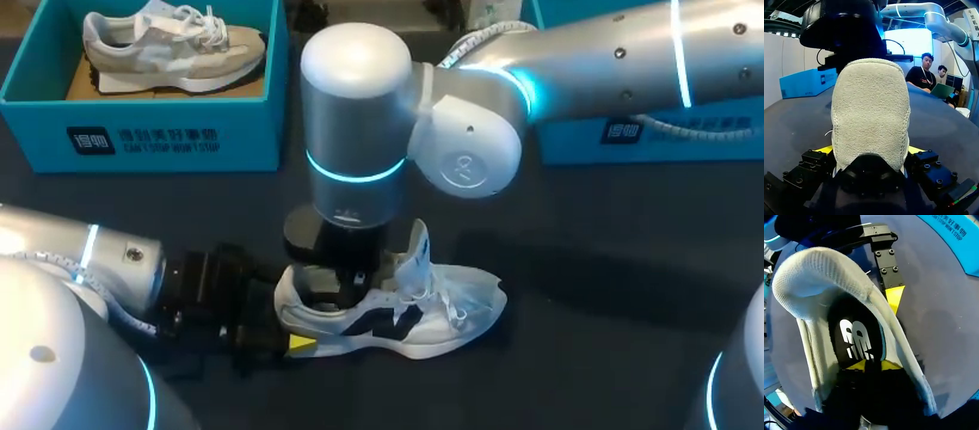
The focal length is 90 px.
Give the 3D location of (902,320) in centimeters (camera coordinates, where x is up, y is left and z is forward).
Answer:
(0.2, -4.5, 13.4)

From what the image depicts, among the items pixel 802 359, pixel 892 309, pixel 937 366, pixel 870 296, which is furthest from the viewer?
pixel 802 359

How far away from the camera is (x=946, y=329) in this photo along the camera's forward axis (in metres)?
0.12

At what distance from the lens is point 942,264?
0.13 meters

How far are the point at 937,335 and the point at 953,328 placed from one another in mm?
44

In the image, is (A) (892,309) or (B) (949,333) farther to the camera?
(B) (949,333)

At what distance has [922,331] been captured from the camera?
0.13 m

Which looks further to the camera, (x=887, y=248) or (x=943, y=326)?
(x=943, y=326)

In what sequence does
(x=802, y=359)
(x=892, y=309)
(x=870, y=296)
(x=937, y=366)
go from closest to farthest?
(x=870, y=296) < (x=892, y=309) < (x=937, y=366) < (x=802, y=359)

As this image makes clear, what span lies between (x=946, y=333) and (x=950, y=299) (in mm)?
63

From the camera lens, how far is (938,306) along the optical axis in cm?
12.9

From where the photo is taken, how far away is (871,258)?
5.66 inches

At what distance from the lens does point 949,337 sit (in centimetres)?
12.4

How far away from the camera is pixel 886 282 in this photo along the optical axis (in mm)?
83

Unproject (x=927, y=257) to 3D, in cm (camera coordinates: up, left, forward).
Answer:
(13.4, -11.3, 13.4)

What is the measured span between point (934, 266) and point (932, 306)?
0.292 ft

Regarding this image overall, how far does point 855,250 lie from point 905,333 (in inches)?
7.26

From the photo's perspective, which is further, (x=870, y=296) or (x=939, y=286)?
(x=939, y=286)

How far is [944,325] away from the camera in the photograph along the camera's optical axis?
0.413ft

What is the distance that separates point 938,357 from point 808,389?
28.6 cm

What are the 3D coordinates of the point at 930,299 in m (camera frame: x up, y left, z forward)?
(0.040, -0.098, 0.131)

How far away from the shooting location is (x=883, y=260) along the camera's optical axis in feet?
0.26

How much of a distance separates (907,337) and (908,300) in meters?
0.06
